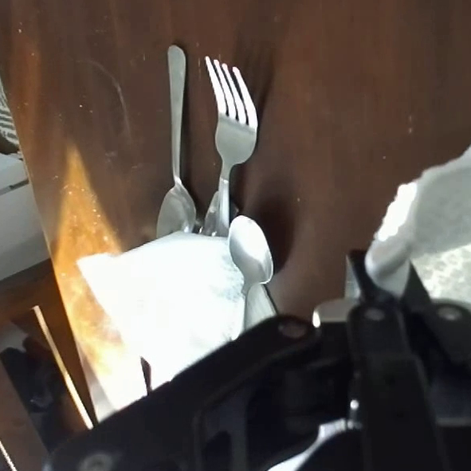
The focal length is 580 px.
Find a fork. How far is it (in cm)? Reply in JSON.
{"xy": [237, 111], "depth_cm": 31.5}
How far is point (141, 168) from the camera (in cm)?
38.8
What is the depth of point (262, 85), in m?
0.300
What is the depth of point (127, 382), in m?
0.535
